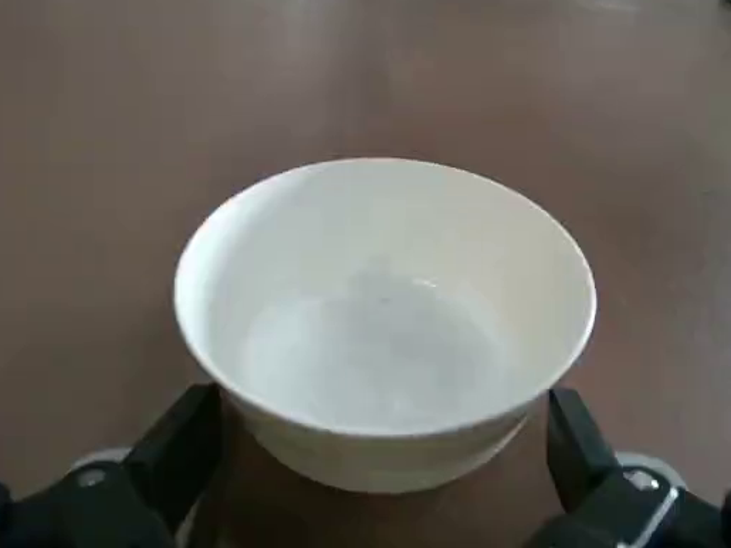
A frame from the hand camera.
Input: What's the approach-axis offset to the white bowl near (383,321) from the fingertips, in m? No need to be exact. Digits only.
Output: 0.04
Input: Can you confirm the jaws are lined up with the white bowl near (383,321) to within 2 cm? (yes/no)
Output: Yes
